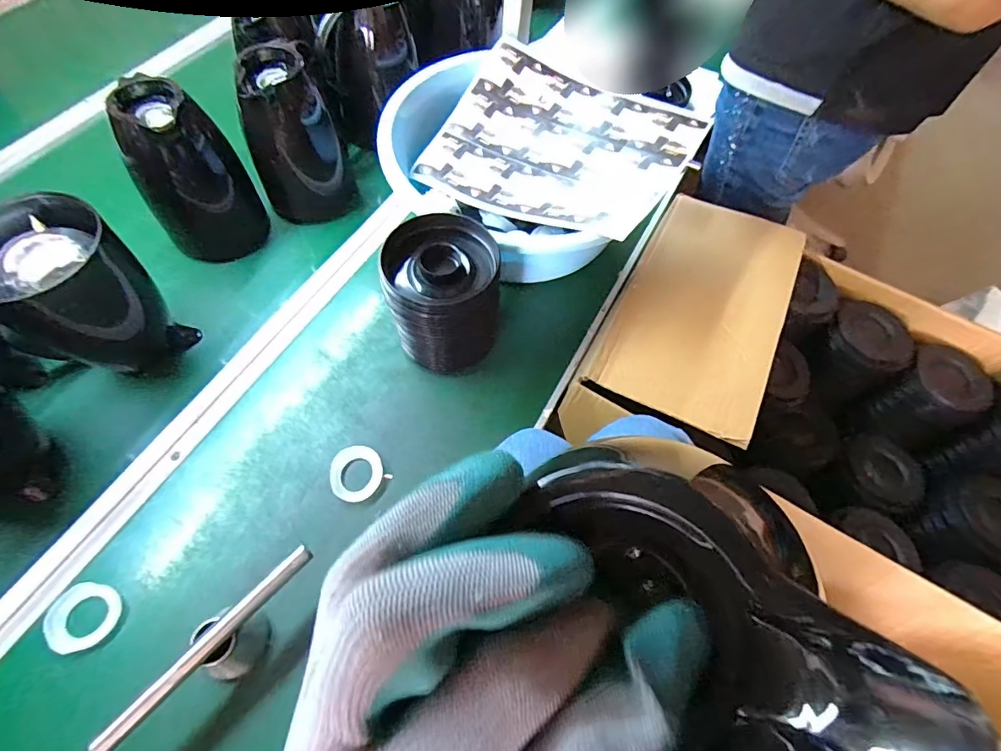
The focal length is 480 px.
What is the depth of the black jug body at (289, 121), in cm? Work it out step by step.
Opposite edges: (256, 44), (326, 221)
Actual size: about 26.0 cm
Size in pixels = sqrt((326 - 256)^2 + (221 - 44)^2) = 190 px
Distance from the camera = focal length * actual size / size in pixels = 480 * 26.0 / 190 = 65.7 cm
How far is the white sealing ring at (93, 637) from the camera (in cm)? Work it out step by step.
Opposite edges: (43, 619), (121, 618)
Actual size: about 7.4 cm
Size in pixels = sqrt((121 - 43)^2 + (619 - 618)^2) = 78 px
Distance from the camera = focal length * actual size / size in pixels = 480 * 7.4 / 78 = 45.5 cm
